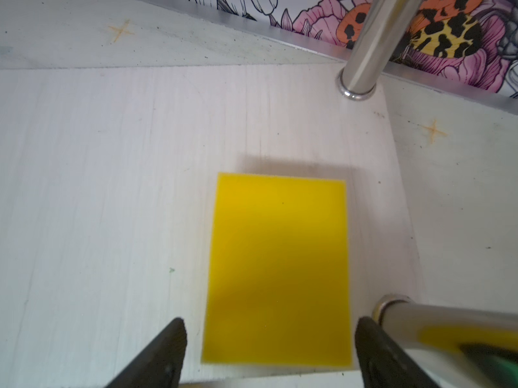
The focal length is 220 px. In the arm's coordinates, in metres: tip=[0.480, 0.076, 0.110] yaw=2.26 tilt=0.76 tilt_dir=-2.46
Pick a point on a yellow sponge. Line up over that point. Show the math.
Yellow sponge: at (278, 318)
Spot straight below the gripper: (268, 325)
Offset right in the picture ≈ 0.005 m
Offset up in the picture ≈ 0.003 m
Picture right, in the arm's axes = (cos(yaw), sin(yaw)) = (cos(2.26), sin(2.26)) = (-0.636, 0.772)
Picture up, in the arm's axes = (-sin(yaw), cos(yaw)) = (-0.772, -0.636)
Move = offset right × picture right + offset up × picture up = 0.005 × (-0.636, 0.772) + 0.003 × (-0.772, -0.636) = (-0.005, 0.002) m
Goal = tip + move = (0.480, 0.076) + (-0.005, 0.002) = (0.475, 0.078) m
Distance to move = √((-0.005)² + 0.002²) = 0.005 m
Lined up already (within 0.02 m)? 0.005 < 0.02, so yes
